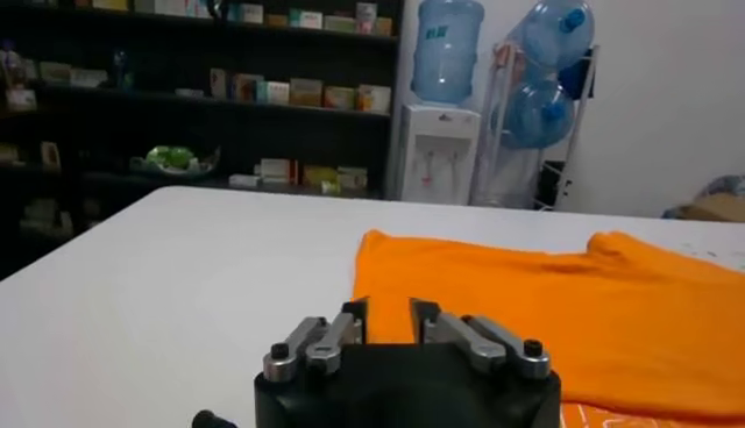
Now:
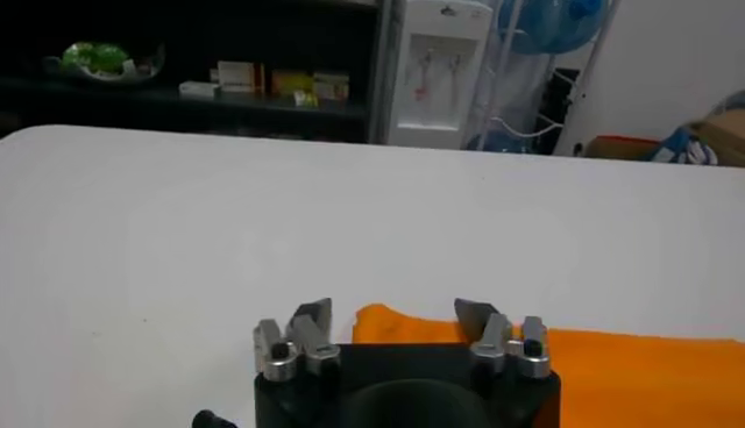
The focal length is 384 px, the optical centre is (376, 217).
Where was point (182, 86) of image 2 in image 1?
[231, 178]
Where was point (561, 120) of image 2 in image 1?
[552, 203]
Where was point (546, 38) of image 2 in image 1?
[527, 136]
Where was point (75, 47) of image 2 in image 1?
[155, 149]
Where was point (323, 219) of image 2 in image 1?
[333, 232]
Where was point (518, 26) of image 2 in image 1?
[504, 127]
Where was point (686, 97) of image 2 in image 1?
[669, 183]
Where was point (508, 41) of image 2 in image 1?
[497, 139]
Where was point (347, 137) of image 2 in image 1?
hidden
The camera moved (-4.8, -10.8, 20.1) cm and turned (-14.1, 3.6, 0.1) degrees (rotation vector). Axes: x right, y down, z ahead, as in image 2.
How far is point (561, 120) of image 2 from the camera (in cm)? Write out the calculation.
Match in image 1: (552, 203)
Lens distortion: small
With the camera's turn undone = (552, 203) rotated by (14.1, -3.6, -0.1) degrees = (530, 107)
Shift in x = 530 - 561 = -31 px
Pixels from centre = 530 - 376 = 154 px
Depth = (focal length × move right - pixels from centre × move ahead) / shift = (384 × (-4.8) - 154 × 20.1) / (-31) = (-1843.2 - 3095.4) / (-31) = -4938.6 / (-31) = 159.3 cm
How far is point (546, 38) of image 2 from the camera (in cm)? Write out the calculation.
Match in image 1: (527, 136)
Lens distortion: small
With the camera's turn undone = (527, 136) rotated by (14.1, -3.6, -0.1) degrees = (511, 33)
Shift in x = 511 - 546 = -35 px
Pixels from centre = 511 - 376 = 135 px
Depth = (focal length × move right - pixels from centre × move ahead) / shift = (384 × (-4.8) - 135 × 20.1) / (-35) = (-1843.2 - 2713.5) / (-35) = -4556.7 / (-35) = 130.2 cm
